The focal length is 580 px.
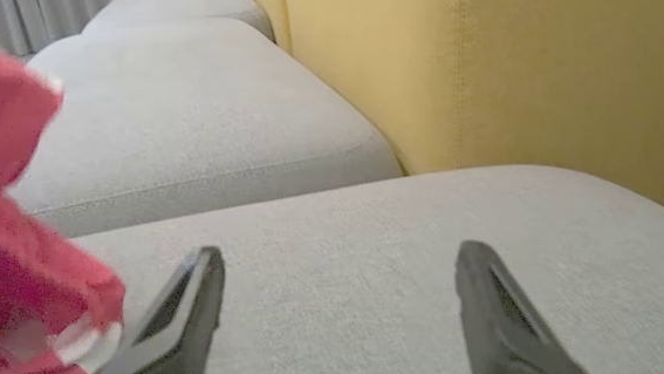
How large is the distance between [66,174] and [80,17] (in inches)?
125.04

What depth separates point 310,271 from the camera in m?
0.349

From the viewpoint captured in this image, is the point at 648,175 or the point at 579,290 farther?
the point at 648,175

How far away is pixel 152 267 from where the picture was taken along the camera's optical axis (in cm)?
36.9

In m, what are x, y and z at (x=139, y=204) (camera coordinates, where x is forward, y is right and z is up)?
(0.608, -0.202, -0.019)

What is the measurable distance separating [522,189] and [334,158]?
0.843 feet

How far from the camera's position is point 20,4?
331.5 centimetres

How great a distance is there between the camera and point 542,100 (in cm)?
60.5

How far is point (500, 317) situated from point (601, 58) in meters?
0.590

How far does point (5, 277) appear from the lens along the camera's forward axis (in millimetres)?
251

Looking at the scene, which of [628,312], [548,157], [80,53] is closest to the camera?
[628,312]

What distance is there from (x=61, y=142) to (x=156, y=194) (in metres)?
0.159

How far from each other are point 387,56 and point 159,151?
30.3cm

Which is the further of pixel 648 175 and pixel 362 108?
pixel 362 108

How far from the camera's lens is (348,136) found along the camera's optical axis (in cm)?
69.6

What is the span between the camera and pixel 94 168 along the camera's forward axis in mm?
627

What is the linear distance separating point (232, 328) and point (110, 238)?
0.173 metres

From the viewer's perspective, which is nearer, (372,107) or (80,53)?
(372,107)

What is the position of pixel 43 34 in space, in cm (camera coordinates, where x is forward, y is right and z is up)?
(338.3, -167.2, 88.2)

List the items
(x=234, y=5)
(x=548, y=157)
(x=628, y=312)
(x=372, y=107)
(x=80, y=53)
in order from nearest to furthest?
(x=628, y=312)
(x=548, y=157)
(x=372, y=107)
(x=80, y=53)
(x=234, y=5)

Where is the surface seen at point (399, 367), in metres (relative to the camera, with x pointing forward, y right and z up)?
(0.269, 0.032, -0.085)

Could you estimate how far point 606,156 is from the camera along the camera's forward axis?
65.0 cm

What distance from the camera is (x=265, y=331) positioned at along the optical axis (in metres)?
0.298
